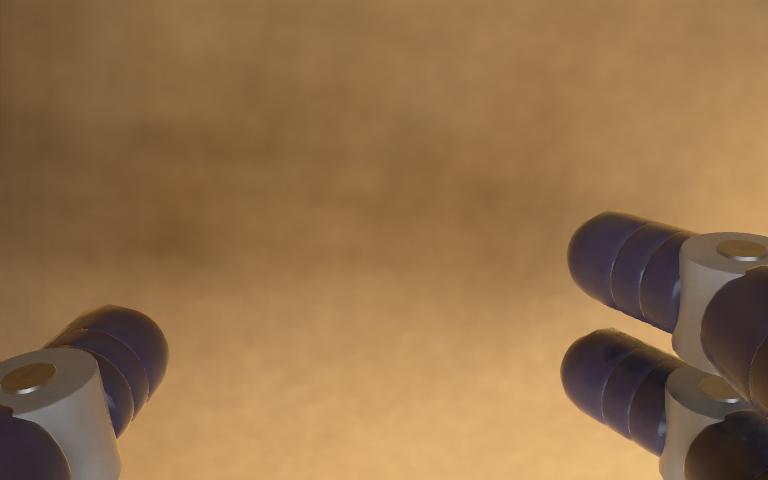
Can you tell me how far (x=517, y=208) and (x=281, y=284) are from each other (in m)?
0.055

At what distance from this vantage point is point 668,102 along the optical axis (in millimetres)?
149

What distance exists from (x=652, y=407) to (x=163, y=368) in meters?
0.081

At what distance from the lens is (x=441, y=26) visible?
0.465ft

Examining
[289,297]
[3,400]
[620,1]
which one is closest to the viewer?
[3,400]

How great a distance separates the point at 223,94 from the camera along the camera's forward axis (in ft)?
0.475

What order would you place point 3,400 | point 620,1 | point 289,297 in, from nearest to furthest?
point 3,400 < point 620,1 < point 289,297

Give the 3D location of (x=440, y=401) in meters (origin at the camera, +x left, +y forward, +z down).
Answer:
(-0.014, 0.174, 0.040)

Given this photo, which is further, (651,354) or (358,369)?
(358,369)

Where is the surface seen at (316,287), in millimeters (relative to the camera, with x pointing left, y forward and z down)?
(15, 162, 11)

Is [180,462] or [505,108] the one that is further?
[180,462]

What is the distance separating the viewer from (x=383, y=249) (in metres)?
0.159

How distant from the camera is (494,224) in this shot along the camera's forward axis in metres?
0.158

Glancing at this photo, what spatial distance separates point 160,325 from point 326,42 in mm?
75

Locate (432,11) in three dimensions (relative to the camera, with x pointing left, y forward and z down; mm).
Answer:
(-10, 141, -45)

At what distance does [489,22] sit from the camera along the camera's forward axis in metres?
0.142

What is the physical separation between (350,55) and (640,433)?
88 mm

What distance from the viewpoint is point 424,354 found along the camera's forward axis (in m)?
0.169

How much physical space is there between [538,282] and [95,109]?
10.3 centimetres

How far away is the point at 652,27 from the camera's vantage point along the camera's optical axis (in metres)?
0.143

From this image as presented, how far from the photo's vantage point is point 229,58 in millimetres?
142

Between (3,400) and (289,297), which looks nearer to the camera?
(3,400)
